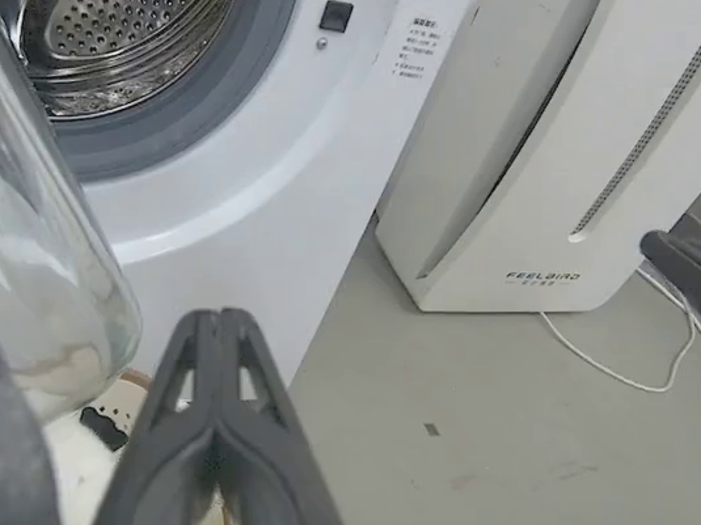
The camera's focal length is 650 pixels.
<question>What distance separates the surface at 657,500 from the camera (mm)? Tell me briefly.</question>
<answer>The estimated depth of the surface at 657,500 from the camera is 933 mm.</answer>
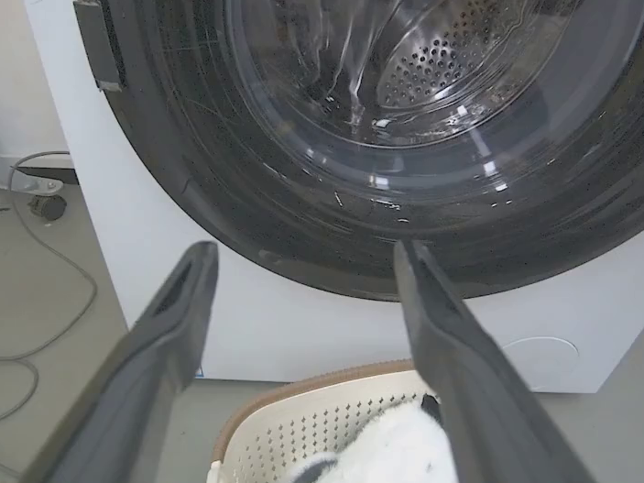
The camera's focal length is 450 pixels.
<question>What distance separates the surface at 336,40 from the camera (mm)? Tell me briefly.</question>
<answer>The estimated depth of the surface at 336,40 from the camera is 374 mm.</answer>
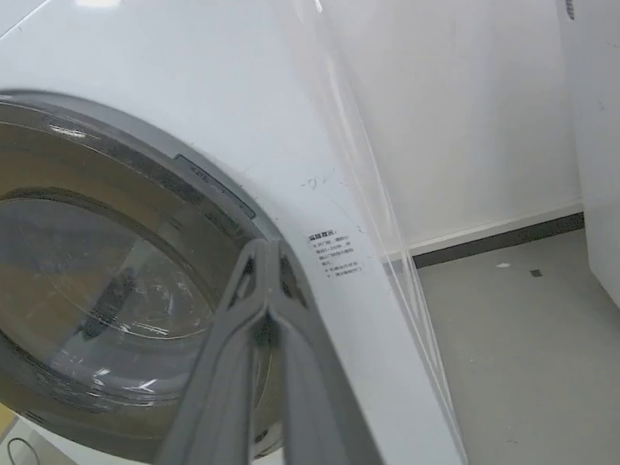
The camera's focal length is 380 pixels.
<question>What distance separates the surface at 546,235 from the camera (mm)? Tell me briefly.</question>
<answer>The estimated depth of the surface at 546,235 from the camera is 880 mm.</answer>
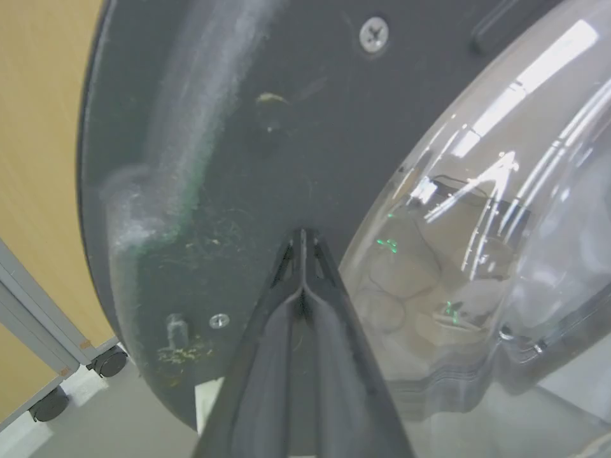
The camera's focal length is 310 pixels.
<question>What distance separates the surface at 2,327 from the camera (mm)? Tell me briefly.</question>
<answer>The estimated depth of the surface at 2,327 from the camera is 560 mm.</answer>
